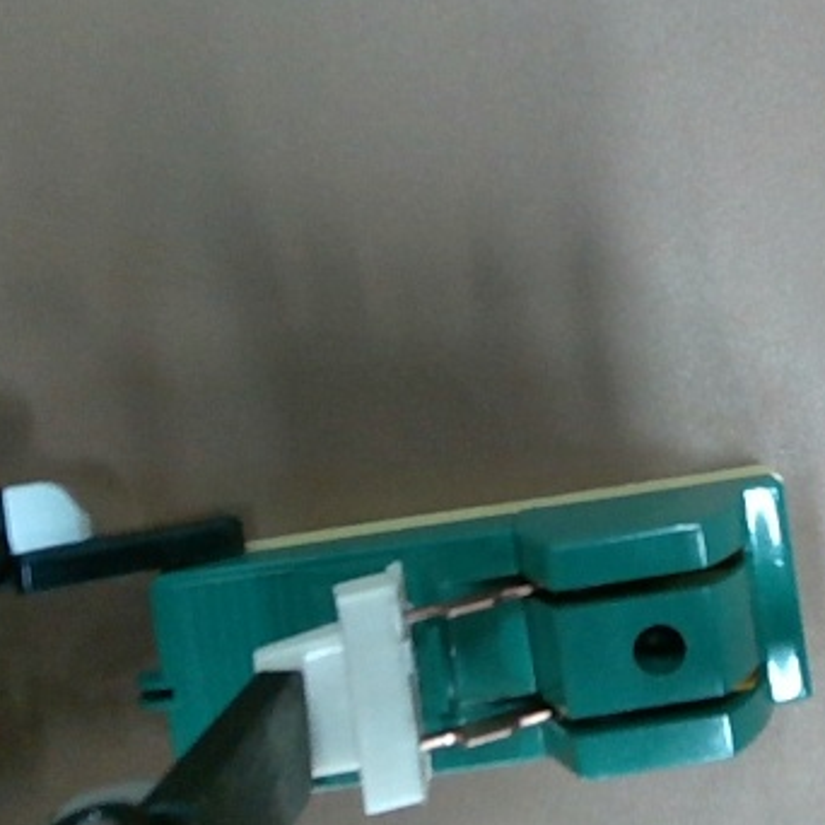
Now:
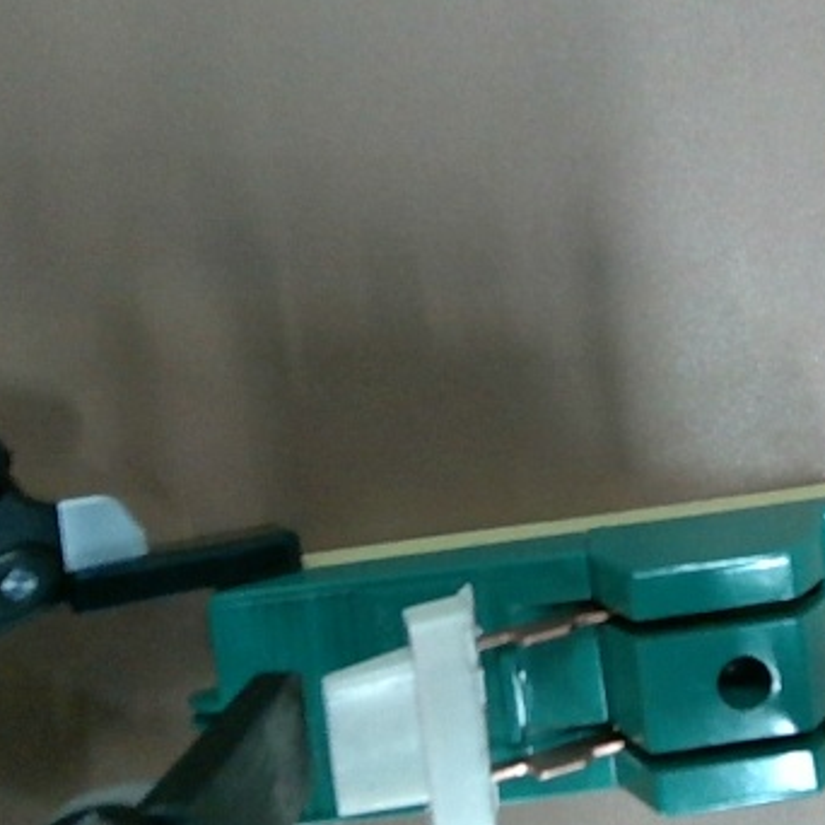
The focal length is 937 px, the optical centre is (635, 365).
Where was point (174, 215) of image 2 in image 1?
[122, 216]
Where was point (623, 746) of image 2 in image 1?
[549, 715]
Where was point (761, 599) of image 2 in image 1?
[674, 569]
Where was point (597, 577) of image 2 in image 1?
[521, 553]
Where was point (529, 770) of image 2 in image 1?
[457, 739]
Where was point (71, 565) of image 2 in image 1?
[16, 549]
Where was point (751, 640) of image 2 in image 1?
[665, 609]
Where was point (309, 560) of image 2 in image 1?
[255, 544]
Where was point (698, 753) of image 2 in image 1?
[615, 719]
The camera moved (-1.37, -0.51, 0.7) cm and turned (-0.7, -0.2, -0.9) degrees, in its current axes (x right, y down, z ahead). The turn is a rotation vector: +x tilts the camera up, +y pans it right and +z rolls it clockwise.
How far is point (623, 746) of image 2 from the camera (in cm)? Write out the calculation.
In image 1: (549, 715)
Lens distortion: small
With the camera's turn undone = (549, 715) rotated by (0.7, 0.2, 0.9) degrees = (547, 701)
Shift in x = 547 - 623 = -76 px
Pixels from centre = 547 - 635 = -88 px
Depth = (focal length * move right - pixels from centre * move ahead) / shift = (937 * (-1.37) - (-88) * 0.7) / (-76) = (-1283.69 - (-61.6)) / (-76) = -1222.09 / (-76) = 16.1 cm
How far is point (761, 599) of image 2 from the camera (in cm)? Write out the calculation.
In image 1: (674, 569)
Lens distortion: small
With the camera's turn undone = (674, 569) rotated by (0.7, 0.2, 0.9) degrees = (674, 558)
Shift in x = 674 - 761 = -87 px
Pixels from centre = 674 - 635 = 39 px
Depth = (focal length * move right - pixels from centre * move ahead) / shift = (937 * (-1.37) - 39 * 0.7) / (-87) = (-1283.69 - 27.3) / (-87) = -1310.99 / (-87) = 15.1 cm
